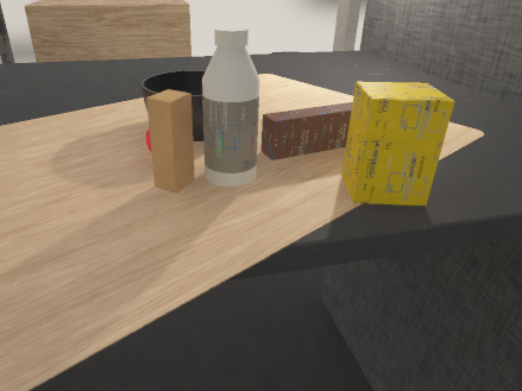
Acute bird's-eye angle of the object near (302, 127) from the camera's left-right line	27°
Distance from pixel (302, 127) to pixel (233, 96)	12.2 cm
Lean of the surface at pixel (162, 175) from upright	0°
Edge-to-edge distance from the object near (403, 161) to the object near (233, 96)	8.9 cm
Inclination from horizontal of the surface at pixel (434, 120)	90°
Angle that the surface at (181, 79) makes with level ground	87°
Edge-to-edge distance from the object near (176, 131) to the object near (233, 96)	1.2 cm
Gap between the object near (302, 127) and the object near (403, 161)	5.9 cm
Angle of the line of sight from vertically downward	59°
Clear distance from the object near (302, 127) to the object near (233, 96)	3.0 cm
